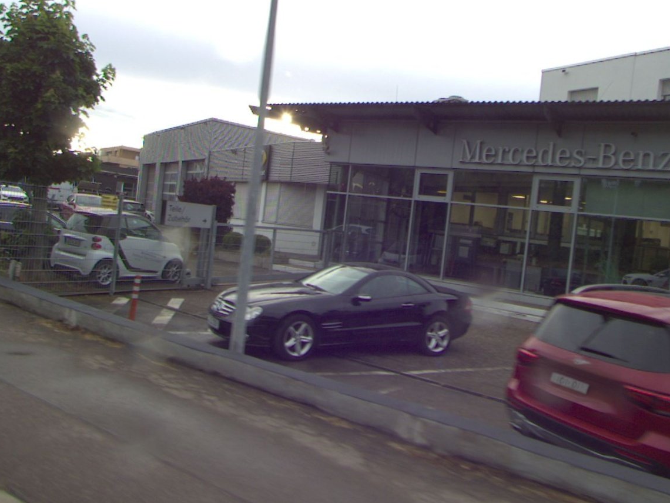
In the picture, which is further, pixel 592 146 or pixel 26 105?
pixel 592 146

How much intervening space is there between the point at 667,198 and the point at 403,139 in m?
7.48

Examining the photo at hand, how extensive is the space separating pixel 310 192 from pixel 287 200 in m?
1.24

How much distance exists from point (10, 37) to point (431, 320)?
31.1ft

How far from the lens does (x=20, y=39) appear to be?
10.8 meters

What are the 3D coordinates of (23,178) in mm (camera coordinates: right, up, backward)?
(-6307, 1427, -11948)

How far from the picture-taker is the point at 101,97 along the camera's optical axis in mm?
11629

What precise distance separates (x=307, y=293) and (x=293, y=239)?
1758 centimetres

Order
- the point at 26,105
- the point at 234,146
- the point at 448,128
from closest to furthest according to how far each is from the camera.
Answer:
1. the point at 26,105
2. the point at 448,128
3. the point at 234,146

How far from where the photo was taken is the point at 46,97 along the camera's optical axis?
1047 centimetres

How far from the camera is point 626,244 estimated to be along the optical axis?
47.7ft

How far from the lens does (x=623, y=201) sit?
14.9 meters

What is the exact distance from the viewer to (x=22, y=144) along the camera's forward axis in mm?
10958

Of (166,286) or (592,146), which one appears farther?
(592,146)

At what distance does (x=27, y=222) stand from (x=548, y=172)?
1250 centimetres

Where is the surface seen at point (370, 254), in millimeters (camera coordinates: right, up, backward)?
(1362, -95, -21746)

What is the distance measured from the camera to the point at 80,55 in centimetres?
1172

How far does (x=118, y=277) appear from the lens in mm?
12611

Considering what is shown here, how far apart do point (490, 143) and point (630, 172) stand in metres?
3.77

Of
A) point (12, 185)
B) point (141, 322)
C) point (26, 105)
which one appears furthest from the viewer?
point (12, 185)

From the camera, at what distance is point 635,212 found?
14.7 meters

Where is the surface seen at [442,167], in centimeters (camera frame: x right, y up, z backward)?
(322, 240, -1712)

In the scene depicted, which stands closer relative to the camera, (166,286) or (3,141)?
(3,141)
